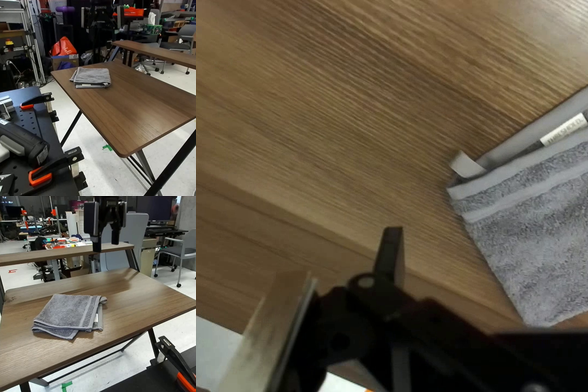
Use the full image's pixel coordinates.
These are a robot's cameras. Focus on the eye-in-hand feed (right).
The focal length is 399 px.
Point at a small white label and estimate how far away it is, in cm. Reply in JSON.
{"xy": [564, 129], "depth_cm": 34.0}
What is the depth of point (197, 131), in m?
0.365
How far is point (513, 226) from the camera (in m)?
0.377
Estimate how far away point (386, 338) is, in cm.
10.2
